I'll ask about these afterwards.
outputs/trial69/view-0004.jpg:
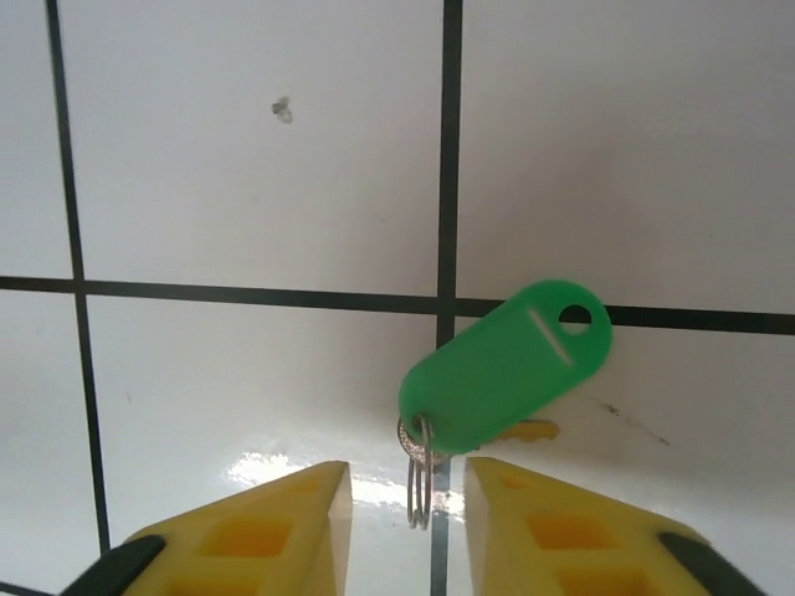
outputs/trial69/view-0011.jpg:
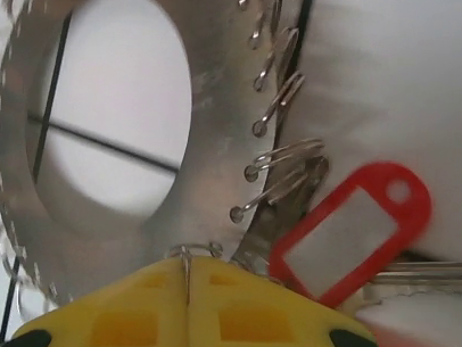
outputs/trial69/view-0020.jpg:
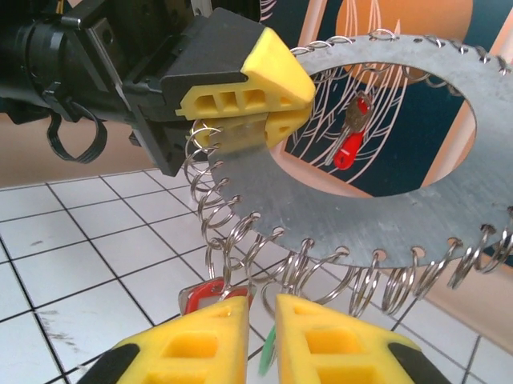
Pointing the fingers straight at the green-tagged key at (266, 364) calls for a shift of 0.009 m to the right and 0.261 m down.
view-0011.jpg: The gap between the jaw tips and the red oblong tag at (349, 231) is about 0.053 m.
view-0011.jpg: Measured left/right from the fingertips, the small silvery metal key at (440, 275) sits 0.063 m to the right.
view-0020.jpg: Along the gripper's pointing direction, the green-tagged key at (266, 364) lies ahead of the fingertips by 0.167 m.
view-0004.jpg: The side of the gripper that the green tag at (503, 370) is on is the right.
